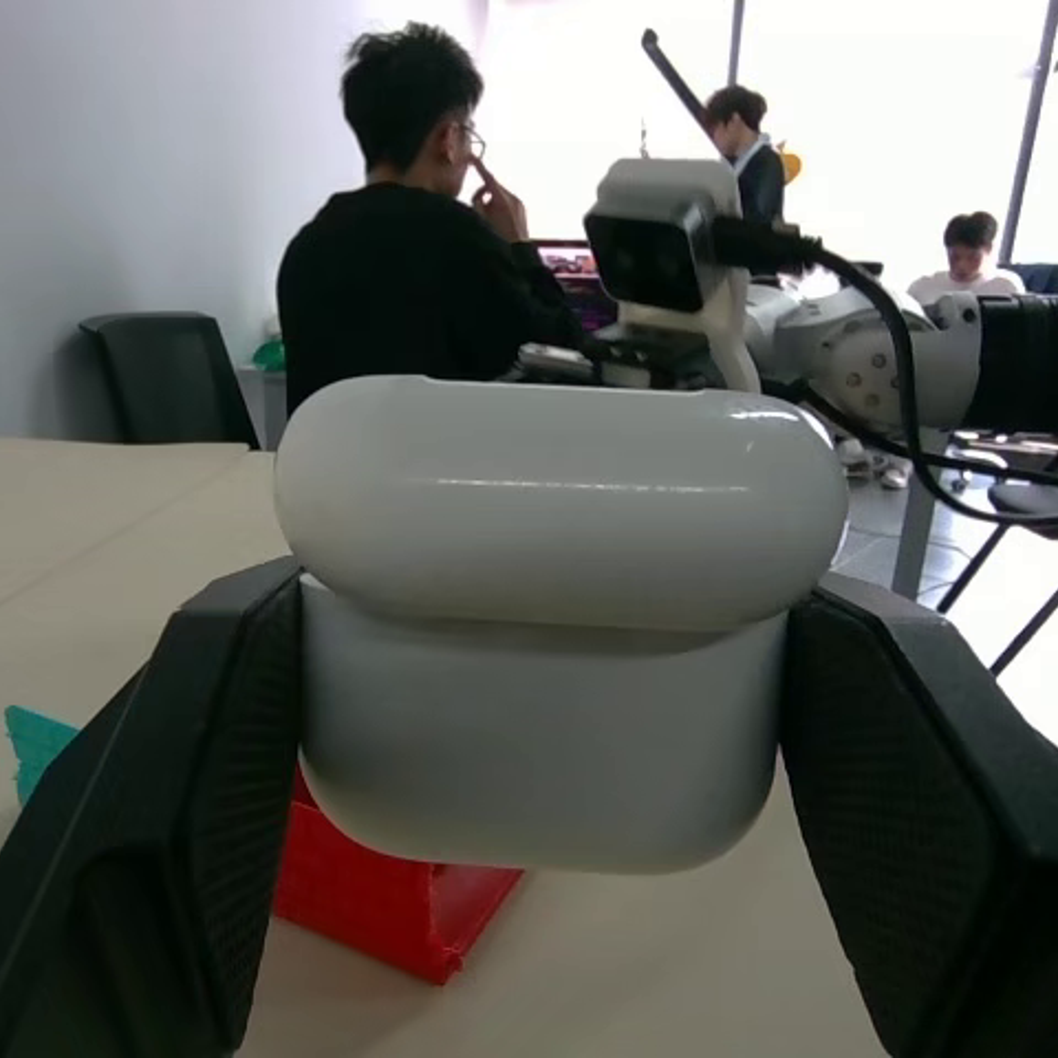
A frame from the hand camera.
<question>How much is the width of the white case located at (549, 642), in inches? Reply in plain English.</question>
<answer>The span of the white case located at (549, 642) from edge to edge is 2 in.</answer>
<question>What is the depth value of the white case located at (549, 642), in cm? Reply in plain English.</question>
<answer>From the viewpoint of this photo, the white case located at (549, 642) is 8 cm away.</answer>
